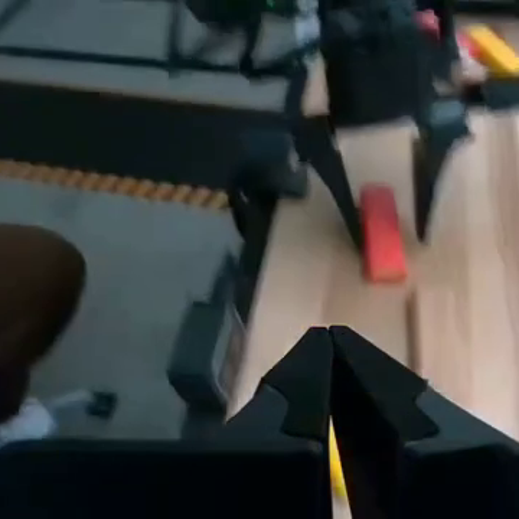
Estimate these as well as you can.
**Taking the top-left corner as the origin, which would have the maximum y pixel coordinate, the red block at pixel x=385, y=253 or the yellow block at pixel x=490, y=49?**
the red block

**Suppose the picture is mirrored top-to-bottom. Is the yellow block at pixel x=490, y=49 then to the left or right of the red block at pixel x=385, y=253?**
right

